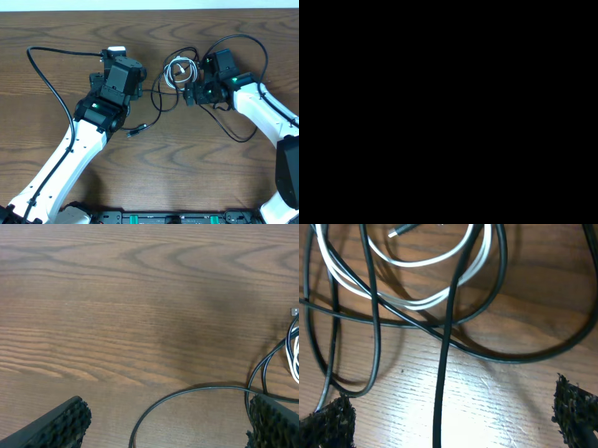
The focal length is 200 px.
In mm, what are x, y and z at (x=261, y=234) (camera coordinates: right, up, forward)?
(223, 202, 379)

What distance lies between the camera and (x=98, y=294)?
1.266 ft

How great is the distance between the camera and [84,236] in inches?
17.80

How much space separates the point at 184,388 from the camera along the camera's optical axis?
0.969 ft

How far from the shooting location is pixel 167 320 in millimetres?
342

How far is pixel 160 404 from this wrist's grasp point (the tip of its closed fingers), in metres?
0.209

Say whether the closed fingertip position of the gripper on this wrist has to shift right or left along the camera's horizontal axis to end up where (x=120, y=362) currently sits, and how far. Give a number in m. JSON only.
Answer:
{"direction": "left", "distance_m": 0.054}

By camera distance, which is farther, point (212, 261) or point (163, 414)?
point (212, 261)

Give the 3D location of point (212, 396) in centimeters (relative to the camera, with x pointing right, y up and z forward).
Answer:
(9.1, -8.8, 28.4)

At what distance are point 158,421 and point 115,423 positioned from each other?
6.2 centimetres

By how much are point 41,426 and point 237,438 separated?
0.266 m

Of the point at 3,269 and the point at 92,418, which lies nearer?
the point at 92,418

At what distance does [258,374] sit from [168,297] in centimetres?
19.4

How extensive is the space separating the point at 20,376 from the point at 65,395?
8.9 cm

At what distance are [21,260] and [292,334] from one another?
20.96 inches

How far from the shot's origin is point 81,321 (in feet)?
1.211

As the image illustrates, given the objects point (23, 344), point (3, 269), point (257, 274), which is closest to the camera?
point (257, 274)

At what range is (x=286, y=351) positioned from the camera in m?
0.289

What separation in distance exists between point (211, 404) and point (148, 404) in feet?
0.300

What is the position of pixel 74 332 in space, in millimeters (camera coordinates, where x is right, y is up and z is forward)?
(-129, 7, 364)

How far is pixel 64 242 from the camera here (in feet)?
1.488

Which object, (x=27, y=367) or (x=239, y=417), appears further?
(x=27, y=367)

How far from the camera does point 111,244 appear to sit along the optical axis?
431 millimetres

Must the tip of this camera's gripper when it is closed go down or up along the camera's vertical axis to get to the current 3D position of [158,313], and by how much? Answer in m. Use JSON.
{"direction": "up", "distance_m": 0.072}

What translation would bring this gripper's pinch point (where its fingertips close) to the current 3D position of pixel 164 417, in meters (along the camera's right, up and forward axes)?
(0.014, -0.082, 0.190)

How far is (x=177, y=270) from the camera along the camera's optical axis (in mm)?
378

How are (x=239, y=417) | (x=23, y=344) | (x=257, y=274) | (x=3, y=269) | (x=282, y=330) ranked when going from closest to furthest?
(x=239, y=417) → (x=282, y=330) → (x=257, y=274) → (x=23, y=344) → (x=3, y=269)
